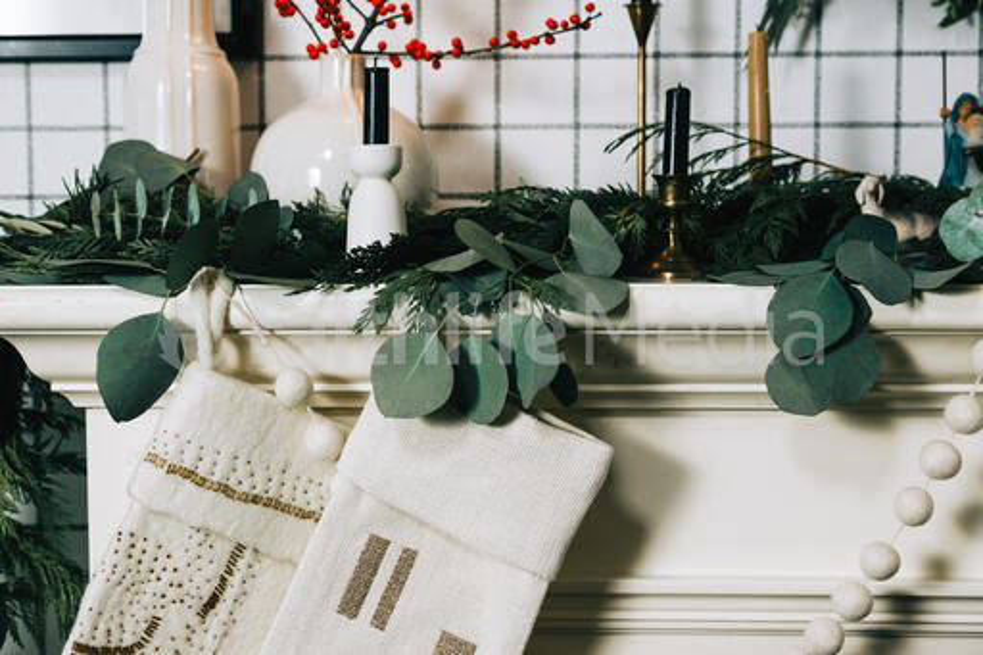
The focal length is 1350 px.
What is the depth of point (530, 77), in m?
1.43
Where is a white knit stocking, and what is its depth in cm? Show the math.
Pixel: (440, 536)
Edges: (263, 648), (605, 444)
Span in pixels = √((605 − 263)² + (648 − 444)²) = 398 px
Physical span ≈ 30.1 cm
Depth = focal length × physical span ÷ span in pixels = 1350 × 30.1 ÷ 398 = 102.1 cm
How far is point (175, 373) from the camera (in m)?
1.05
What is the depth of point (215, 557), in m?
1.04
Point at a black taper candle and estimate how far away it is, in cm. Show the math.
Pixel: (676, 133)
Edges: (674, 173), (680, 85)
Span in pixels = √((680 − 674)² + (173 − 85)²) = 88 px
Physical span ≈ 7.1 cm
Depth = focal length × physical span ÷ span in pixels = 1350 × 7.1 ÷ 88 = 108.9 cm
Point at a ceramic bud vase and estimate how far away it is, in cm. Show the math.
Pixel: (333, 141)
Edges: (262, 137), (429, 148)
Span in pixels = √((429 − 262)² + (148 − 137)²) = 167 px
Physical span ≈ 15.3 cm
Depth = focal length × physical span ÷ span in pixels = 1350 × 15.3 ÷ 167 = 123.7 cm
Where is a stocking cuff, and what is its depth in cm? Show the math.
Pixel: (482, 481)
Edges: (344, 452), (592, 502)
Span in pixels = √((592 − 344)² + (502 − 452)²) = 253 px
Physical span ≈ 18.9 cm
Depth = focal length × physical span ÷ span in pixels = 1350 × 18.9 ÷ 253 = 100.8 cm
